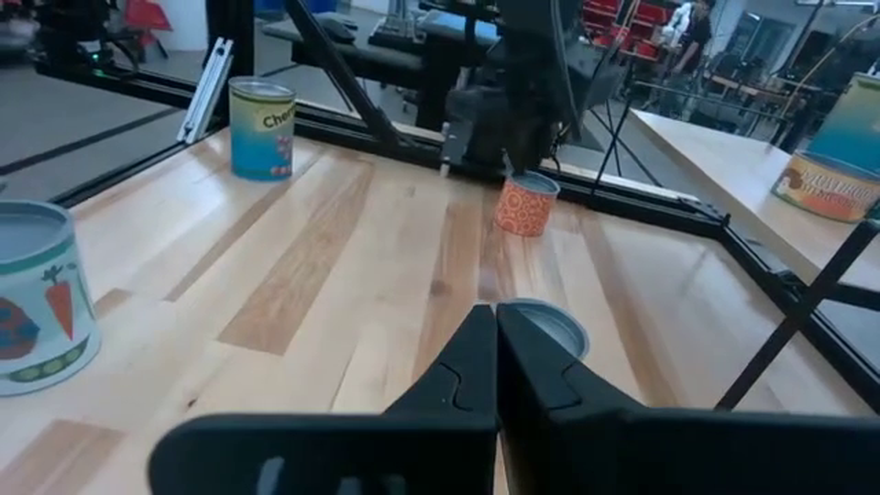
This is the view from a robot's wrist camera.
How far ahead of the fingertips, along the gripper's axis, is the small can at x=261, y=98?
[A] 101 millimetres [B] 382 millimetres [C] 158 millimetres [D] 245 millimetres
[B] 382 millimetres
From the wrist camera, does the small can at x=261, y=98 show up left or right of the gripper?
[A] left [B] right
[A] left
